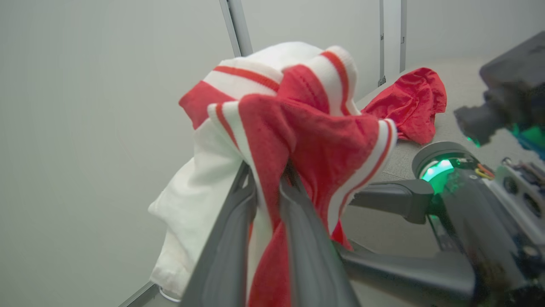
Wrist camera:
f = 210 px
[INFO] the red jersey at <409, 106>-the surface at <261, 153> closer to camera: The surface at <261, 153>
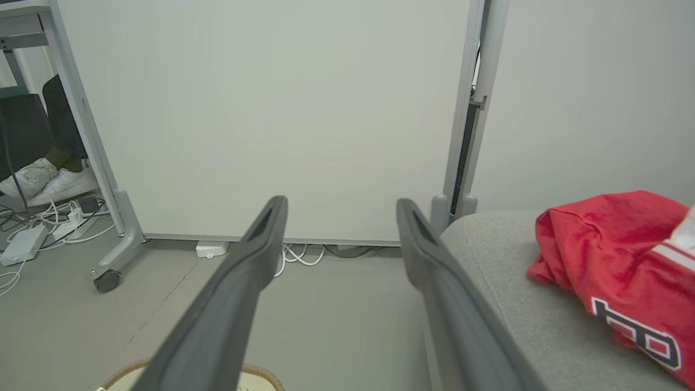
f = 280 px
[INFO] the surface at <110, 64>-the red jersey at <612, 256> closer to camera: The red jersey at <612, 256>
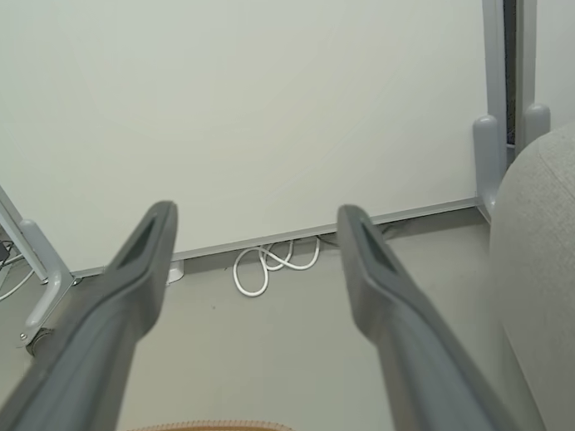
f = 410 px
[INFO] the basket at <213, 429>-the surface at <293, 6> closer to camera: The basket at <213, 429>
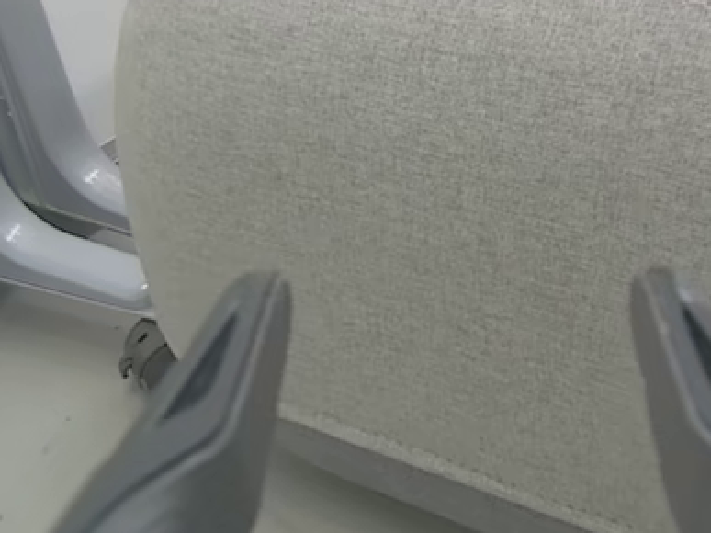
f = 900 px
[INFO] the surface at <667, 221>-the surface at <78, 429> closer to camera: The surface at <667, 221>
